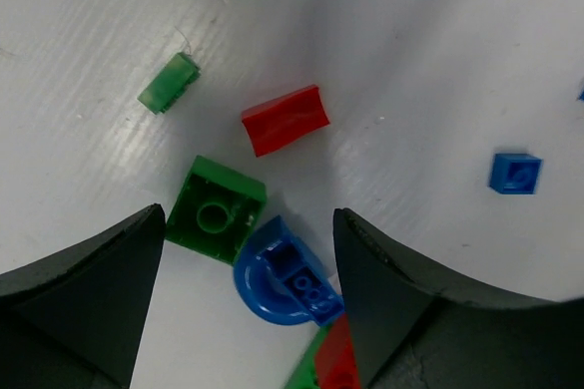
Question for the scene: gripper goes 0.5 inches ahead in its facing direction — is the blue brick located at (516, 171) still beyond it? Reply YES or NO.

YES.

Find: distance between gripper tips and the green brick located at (221, 201).

Roughly 0.4 inches.

pointing line of jaws within 2 inches of the blue brick located at (516, 171)
Reply YES or NO.

NO.

